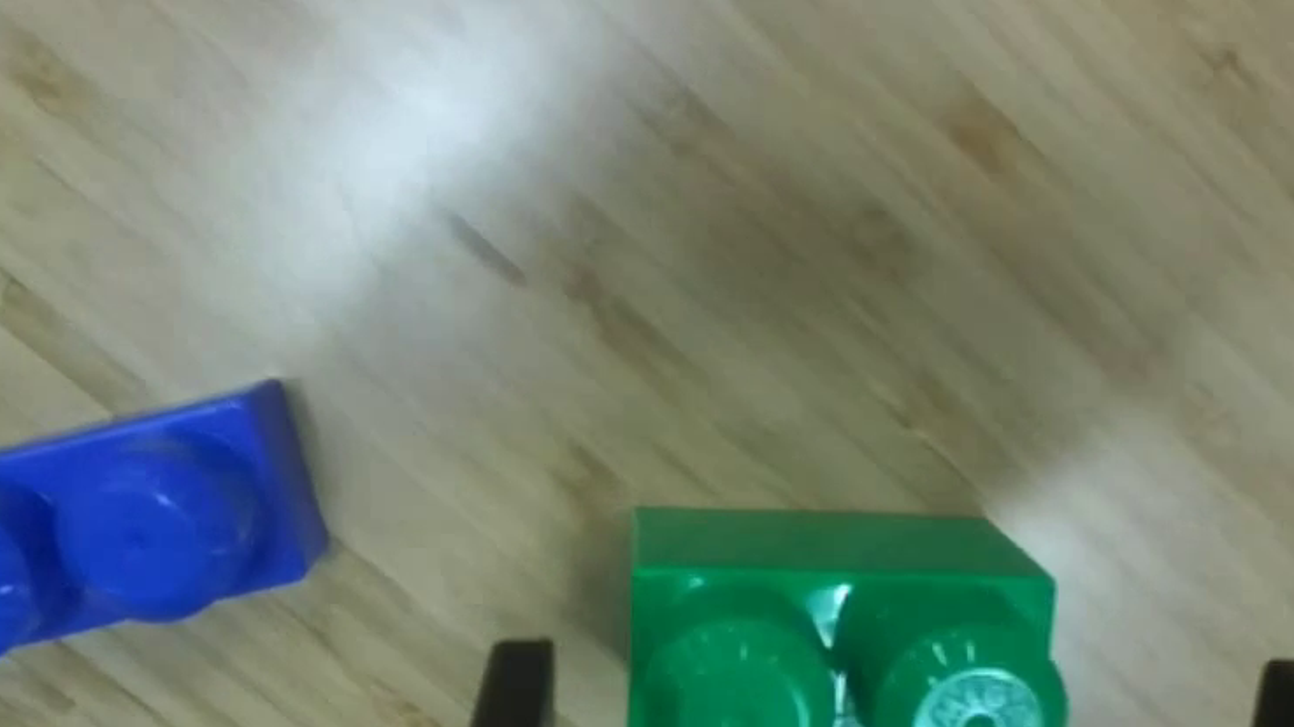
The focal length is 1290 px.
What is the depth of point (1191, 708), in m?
0.242
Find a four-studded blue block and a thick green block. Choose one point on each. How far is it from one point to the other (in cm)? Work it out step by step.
Four-studded blue block: pixel (122, 522), depth ~ 19.3 cm
Thick green block: pixel (840, 627), depth ~ 18.4 cm
Gap across the image ~ 10.7 cm
Depth gap = 19.3 - 18.4 = 0.9 cm
Distance = sqrt(gap across the image**2 + depth gap**2) = sqrt(10.7**2 + 0.9**2) = 10.7 cm
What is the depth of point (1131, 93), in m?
0.212
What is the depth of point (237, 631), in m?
0.234
